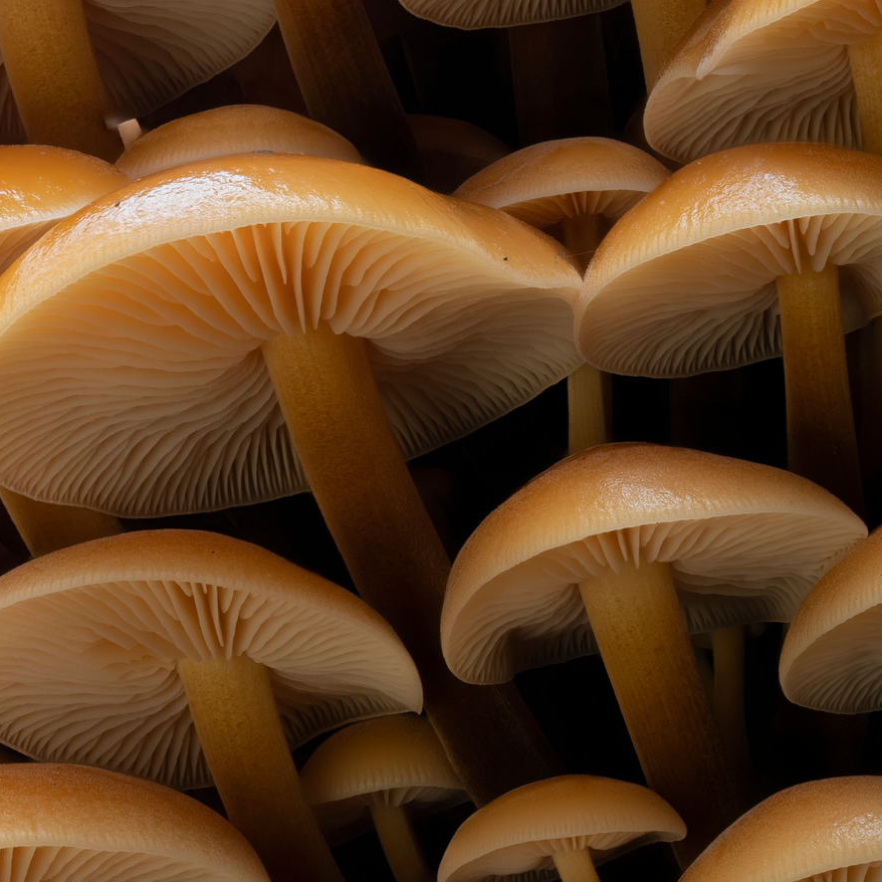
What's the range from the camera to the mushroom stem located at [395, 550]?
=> I'd say 165 mm.
